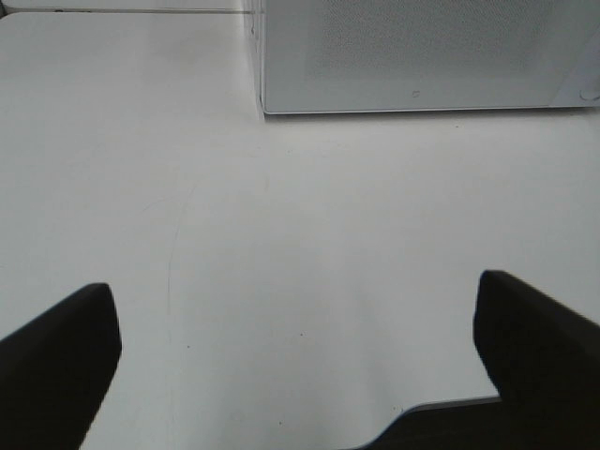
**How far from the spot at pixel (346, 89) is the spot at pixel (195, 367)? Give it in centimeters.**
31.8 cm

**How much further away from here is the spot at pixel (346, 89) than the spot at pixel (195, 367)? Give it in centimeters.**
15.0 cm

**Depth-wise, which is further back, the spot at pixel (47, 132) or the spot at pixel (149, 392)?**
The spot at pixel (47, 132)

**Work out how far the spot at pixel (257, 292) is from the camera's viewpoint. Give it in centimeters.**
39.5 cm

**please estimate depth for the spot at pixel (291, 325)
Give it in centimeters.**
37.8 cm

